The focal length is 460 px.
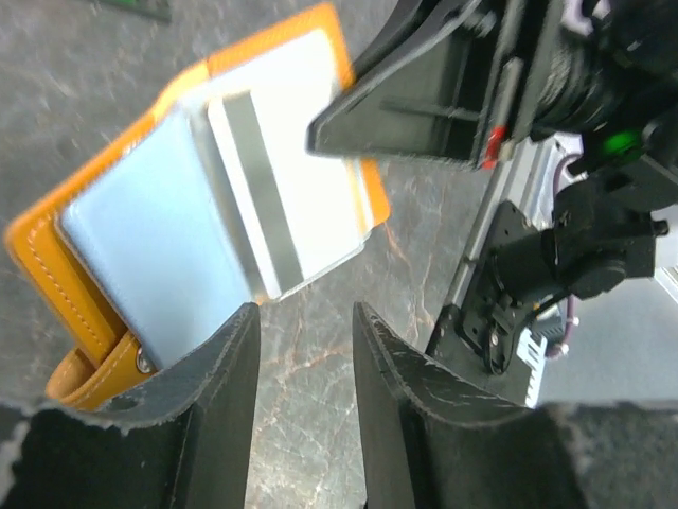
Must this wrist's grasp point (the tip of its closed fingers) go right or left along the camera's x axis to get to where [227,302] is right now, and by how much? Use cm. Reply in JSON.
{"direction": "left", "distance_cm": 3.2}

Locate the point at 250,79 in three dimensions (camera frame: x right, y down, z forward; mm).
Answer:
(-32, -63, 161)

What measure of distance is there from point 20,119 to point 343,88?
210 mm

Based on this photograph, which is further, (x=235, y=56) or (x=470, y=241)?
(x=470, y=241)

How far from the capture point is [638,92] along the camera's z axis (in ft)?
0.882

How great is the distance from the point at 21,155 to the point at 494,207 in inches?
17.82

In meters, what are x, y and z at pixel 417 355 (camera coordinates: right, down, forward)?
(0.017, 0.022, 0.099)

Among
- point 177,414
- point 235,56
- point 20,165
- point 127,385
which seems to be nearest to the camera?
point 177,414

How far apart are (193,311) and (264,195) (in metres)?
0.053

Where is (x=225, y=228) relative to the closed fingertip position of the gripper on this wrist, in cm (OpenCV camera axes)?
(-3.2, -2.9, 2.2)

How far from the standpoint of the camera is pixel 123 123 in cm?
30.4

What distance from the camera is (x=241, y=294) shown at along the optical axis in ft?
0.603

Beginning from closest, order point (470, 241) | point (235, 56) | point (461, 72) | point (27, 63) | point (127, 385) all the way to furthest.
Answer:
point (127, 385), point (235, 56), point (461, 72), point (27, 63), point (470, 241)

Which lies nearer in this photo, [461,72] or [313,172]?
[313,172]

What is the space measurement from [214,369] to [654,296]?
0.765 meters

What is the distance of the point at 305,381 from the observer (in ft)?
1.042

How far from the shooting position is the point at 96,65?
0.308 m

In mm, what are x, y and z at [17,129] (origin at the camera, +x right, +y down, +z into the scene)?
(-195, -75, 263)

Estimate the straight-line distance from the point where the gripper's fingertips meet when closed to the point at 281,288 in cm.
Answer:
4.9

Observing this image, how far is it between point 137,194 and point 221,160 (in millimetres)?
42

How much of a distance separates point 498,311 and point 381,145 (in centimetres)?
29.0

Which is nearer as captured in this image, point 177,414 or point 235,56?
point 177,414

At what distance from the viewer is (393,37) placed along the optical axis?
20.9 cm

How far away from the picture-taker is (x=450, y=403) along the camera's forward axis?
7.2 centimetres

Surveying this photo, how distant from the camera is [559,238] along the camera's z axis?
1.321ft

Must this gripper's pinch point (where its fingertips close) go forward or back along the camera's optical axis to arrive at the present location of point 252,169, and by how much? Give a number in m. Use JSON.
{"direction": "forward", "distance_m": 0.023}

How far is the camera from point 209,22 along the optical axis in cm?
38.1
